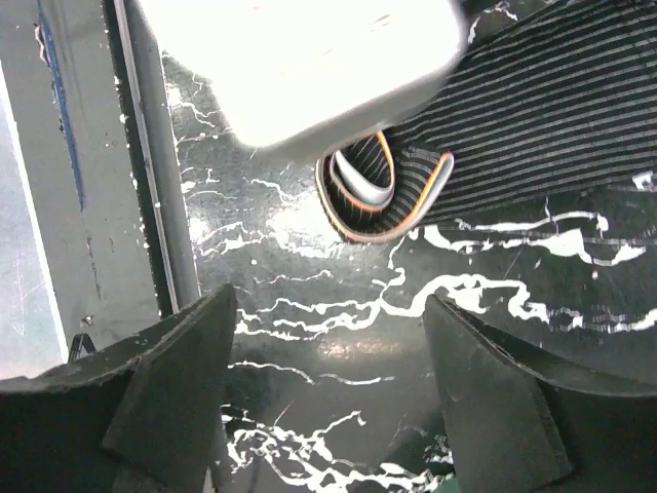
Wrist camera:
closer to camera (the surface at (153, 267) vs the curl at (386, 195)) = the curl at (386, 195)
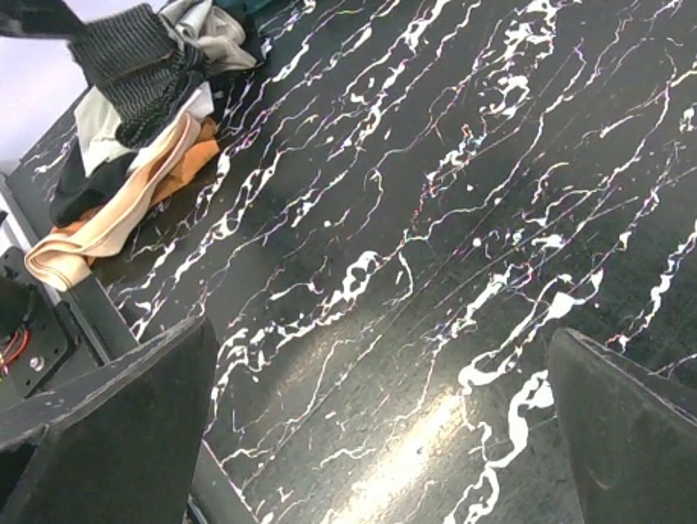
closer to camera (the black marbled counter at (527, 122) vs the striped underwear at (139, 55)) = the black marbled counter
